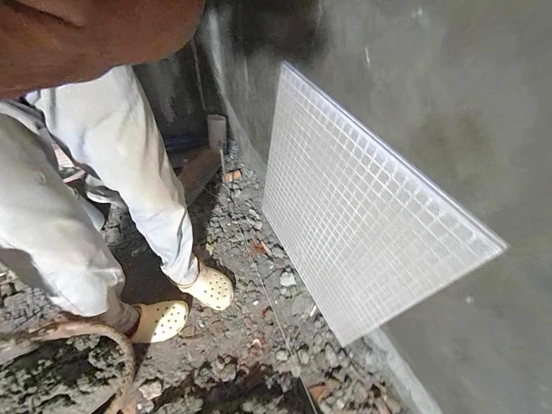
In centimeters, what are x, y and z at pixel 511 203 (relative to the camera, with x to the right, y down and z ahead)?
(28.4, -0.5, 28.8)

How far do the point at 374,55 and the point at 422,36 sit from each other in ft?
0.28

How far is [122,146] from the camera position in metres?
0.43

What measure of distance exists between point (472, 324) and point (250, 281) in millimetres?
620

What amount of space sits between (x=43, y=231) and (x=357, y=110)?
574mm

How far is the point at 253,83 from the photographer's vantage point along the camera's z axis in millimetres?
847

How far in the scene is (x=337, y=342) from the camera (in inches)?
28.30

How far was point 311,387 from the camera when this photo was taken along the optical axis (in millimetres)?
661

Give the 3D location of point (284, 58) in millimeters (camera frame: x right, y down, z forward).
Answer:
(21, -369, 595)

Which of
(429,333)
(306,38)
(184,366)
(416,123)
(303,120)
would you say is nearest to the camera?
(416,123)

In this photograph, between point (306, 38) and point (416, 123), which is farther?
point (306, 38)

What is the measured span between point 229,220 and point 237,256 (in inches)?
6.84

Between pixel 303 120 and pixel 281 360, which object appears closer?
pixel 303 120

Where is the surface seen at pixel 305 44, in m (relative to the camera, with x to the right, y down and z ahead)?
(0.065, -0.353, 0.519)

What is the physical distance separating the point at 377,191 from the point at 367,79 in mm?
199

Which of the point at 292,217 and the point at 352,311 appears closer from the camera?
the point at 352,311

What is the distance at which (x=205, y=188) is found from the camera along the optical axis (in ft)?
3.52

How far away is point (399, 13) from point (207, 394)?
2.948 ft

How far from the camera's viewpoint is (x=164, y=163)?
49.5 cm

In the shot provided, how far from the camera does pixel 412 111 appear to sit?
362 millimetres

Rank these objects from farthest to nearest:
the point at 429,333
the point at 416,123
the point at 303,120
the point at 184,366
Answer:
the point at 184,366, the point at 303,120, the point at 429,333, the point at 416,123

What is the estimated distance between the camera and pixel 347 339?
0.69 metres

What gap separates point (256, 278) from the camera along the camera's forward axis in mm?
848
